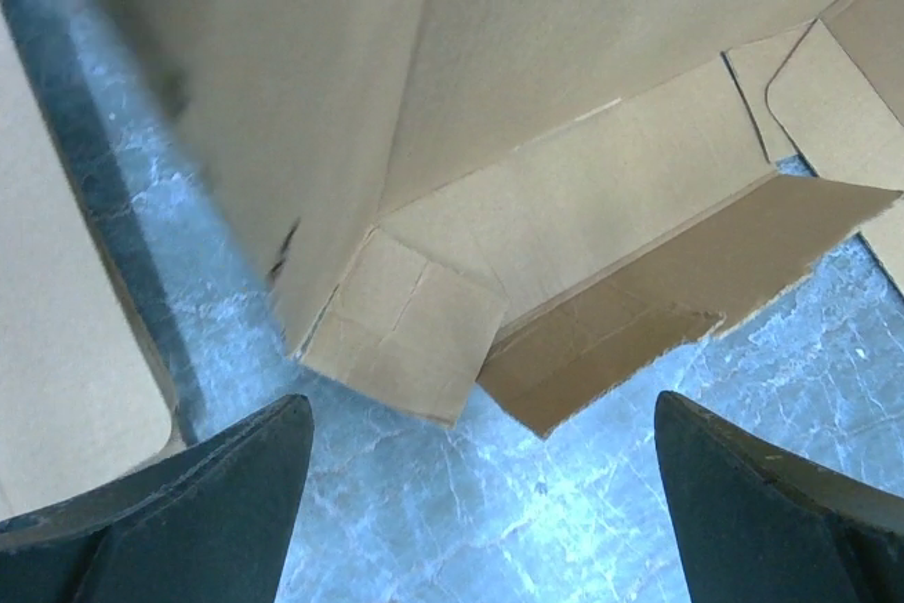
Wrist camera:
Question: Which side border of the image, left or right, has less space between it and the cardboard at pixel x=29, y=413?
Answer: left

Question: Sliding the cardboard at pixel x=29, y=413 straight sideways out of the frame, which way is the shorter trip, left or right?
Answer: left

